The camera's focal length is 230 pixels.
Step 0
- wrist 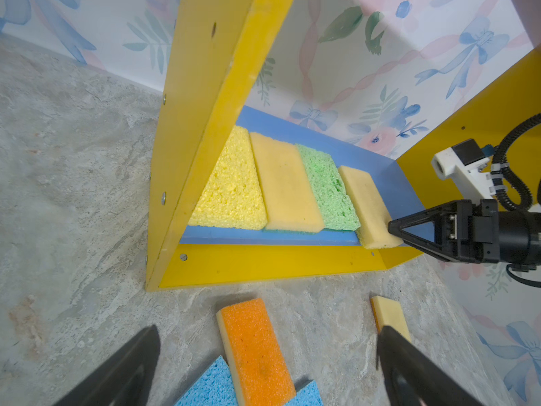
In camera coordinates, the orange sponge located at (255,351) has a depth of 27.3 cm.
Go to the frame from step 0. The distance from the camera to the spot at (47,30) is 38.7 cm.
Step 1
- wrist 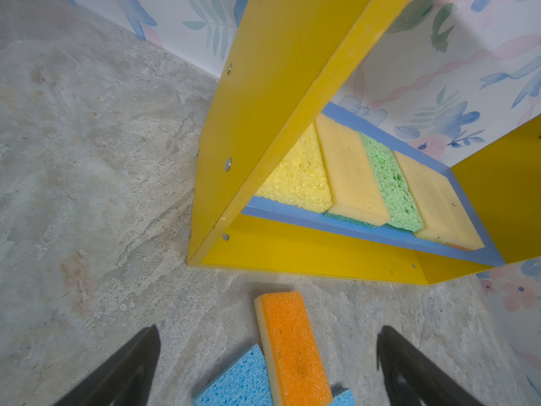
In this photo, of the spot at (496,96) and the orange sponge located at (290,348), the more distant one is the spot at (496,96).
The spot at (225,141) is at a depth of 21.1 cm.
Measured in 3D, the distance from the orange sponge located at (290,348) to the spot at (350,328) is 13.9 cm.
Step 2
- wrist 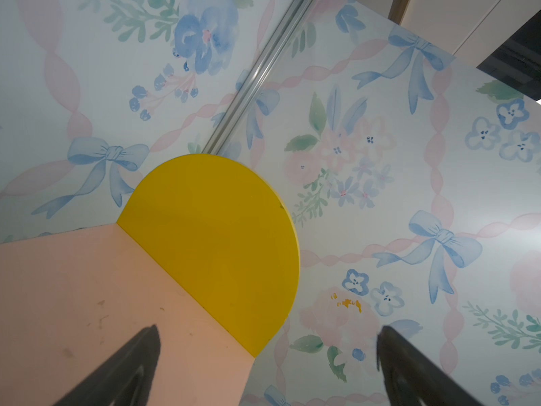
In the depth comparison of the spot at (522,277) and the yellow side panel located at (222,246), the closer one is the yellow side panel located at (222,246).
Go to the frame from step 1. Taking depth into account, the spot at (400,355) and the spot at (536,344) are 86.1 cm apart.
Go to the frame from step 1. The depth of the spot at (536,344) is 58.0 cm.
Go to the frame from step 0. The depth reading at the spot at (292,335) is 34.1 cm.
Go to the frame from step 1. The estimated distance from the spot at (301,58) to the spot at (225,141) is 11.6 cm.
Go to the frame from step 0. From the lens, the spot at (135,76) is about 46.3 cm away.
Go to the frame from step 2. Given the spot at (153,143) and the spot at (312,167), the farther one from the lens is the spot at (312,167).
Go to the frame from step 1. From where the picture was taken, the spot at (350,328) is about 34.4 cm away.
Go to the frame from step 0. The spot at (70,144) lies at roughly 32.0 cm from the camera.
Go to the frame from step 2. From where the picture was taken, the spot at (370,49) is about 53.6 cm away.
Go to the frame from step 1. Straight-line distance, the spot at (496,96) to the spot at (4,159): 92.1 cm.
